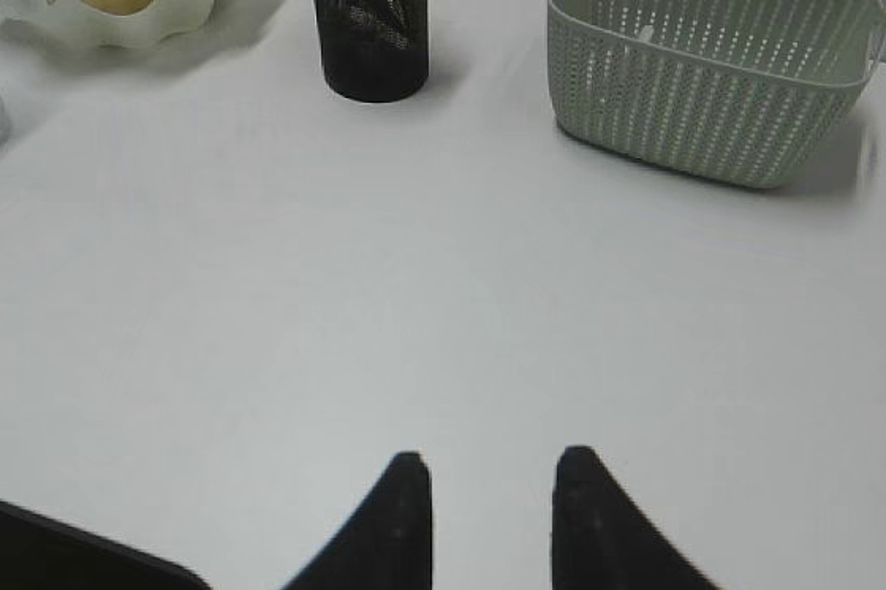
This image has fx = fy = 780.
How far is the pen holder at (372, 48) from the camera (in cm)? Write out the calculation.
Actual size ≈ 7.2 cm
Edge pixels: (321, 51), (427, 51)
Apparent size = 427 - 321 = 106 px
Distance = focal length · actual size / apparent size = 780 · 7.2 / 106 = 53.0 cm
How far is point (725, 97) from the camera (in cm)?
46.9
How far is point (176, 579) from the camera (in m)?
0.336
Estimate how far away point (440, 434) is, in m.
0.387
